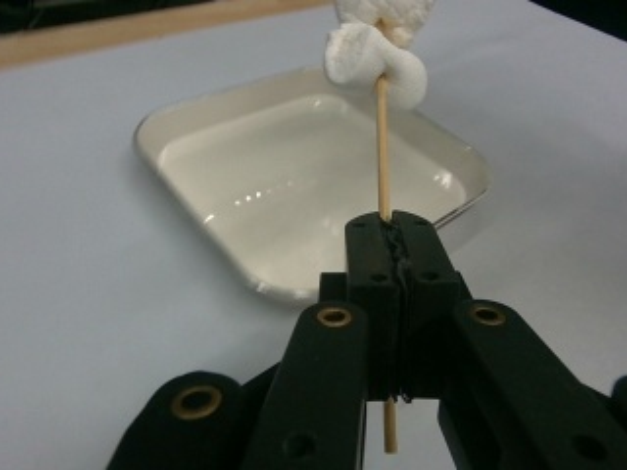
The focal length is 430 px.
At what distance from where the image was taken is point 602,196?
0.803ft

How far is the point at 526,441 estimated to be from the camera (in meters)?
0.048

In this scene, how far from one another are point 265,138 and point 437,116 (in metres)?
0.122

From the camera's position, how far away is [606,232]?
225 mm

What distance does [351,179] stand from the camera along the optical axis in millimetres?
239

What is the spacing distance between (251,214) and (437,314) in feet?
0.497

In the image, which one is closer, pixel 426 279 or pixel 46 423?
pixel 426 279

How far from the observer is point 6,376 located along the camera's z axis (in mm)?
159

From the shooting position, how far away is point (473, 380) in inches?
2.46

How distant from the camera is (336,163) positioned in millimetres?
248

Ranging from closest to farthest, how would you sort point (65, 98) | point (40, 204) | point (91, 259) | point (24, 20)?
point (91, 259) < point (40, 204) < point (65, 98) < point (24, 20)

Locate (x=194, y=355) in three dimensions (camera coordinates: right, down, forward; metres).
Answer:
(-0.045, 0.046, 0.167)

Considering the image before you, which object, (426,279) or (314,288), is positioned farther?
(314,288)

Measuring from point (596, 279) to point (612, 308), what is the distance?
1.7 centimetres

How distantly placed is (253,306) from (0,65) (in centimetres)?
30.5

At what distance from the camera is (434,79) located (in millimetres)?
328

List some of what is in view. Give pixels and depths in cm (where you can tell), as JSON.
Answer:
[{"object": "marshmallows", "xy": [375, 49], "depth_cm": 14.6}, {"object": "white tray", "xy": [175, 118], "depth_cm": 24.7}, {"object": "thin wooden skewer", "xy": [381, 147]}, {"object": "table", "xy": [36, 294], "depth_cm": 18.2}]

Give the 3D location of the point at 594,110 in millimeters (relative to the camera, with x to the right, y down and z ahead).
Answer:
(218, -97, 312)
